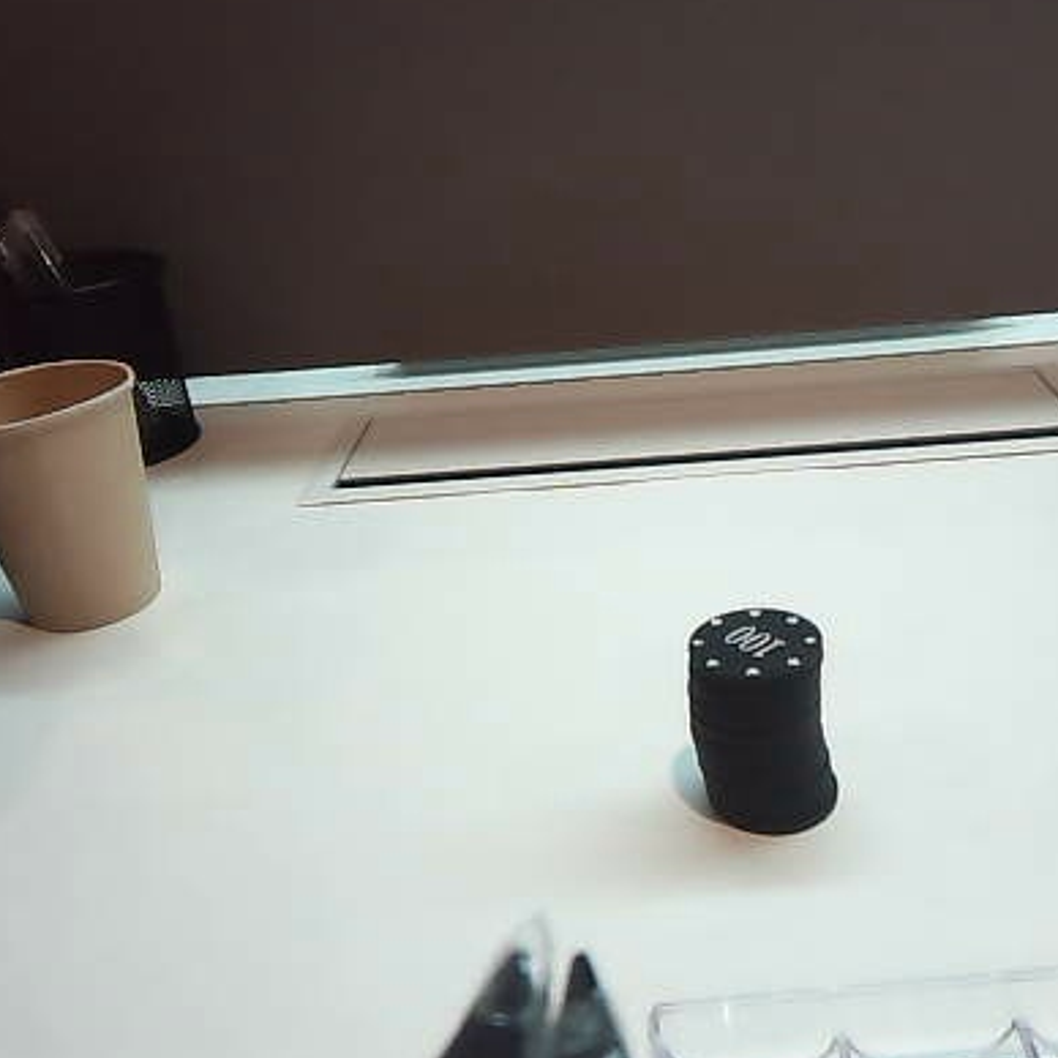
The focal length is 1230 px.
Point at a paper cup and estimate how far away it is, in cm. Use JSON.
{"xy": [36, 437], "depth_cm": 45.4}
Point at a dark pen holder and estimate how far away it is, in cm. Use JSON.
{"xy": [110, 314], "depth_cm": 62.6}
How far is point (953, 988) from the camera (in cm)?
29.9
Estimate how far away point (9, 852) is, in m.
0.375
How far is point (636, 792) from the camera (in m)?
0.377
